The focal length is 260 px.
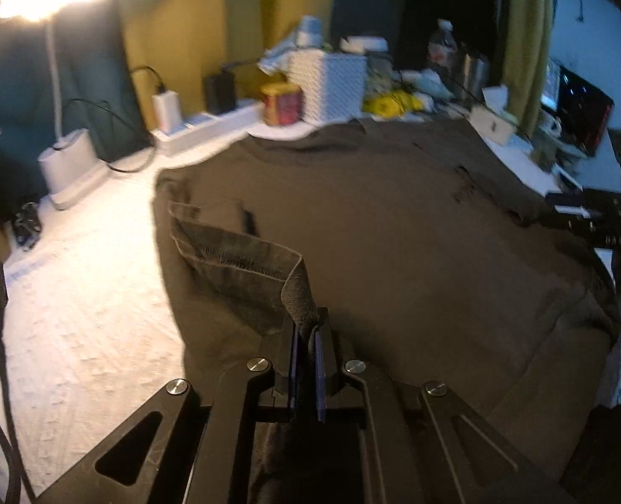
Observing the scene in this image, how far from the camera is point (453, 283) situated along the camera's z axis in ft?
0.573

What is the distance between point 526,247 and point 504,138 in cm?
30.1

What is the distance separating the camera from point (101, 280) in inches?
6.41

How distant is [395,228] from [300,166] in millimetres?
124

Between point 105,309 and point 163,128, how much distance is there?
10.66 inches

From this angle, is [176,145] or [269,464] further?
[176,145]

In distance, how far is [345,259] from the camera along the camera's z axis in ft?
0.619

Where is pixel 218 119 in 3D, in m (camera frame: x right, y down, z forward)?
(-0.133, -0.193, 0.326)

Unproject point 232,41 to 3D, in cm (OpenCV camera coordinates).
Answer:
(-11.9, -32.6, 29.1)

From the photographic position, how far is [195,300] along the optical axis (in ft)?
0.476

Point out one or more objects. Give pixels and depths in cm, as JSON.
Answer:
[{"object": "counter", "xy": [89, 308], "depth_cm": 14.4}, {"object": "white slotted basket", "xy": [330, 84], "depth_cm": 31.4}, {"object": "red tin", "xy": [281, 103], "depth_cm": 33.2}]

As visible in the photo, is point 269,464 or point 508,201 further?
point 508,201

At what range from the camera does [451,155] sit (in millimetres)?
303

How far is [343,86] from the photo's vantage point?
327mm

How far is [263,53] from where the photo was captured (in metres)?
0.350

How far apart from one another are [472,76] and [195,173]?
0.595m

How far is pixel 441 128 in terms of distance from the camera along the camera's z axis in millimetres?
354

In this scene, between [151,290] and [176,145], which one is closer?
[151,290]
